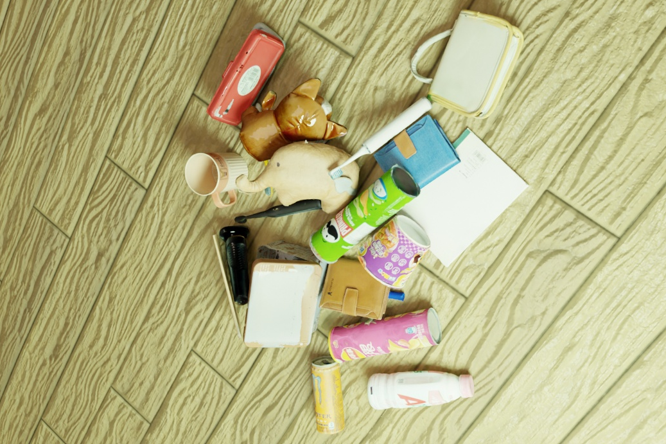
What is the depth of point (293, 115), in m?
1.05
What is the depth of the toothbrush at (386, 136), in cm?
105.1
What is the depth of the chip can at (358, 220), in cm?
108.4
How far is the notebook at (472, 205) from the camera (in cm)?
106.2
